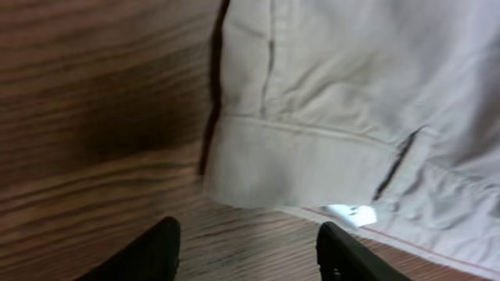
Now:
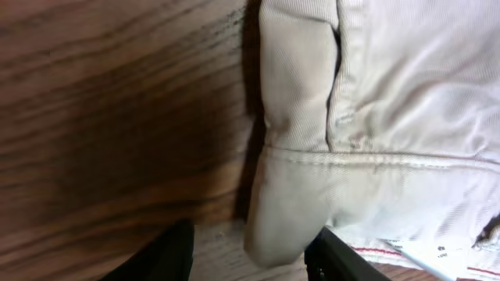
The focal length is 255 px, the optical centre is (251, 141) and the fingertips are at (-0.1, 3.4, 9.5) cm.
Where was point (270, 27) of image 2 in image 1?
[229, 36]
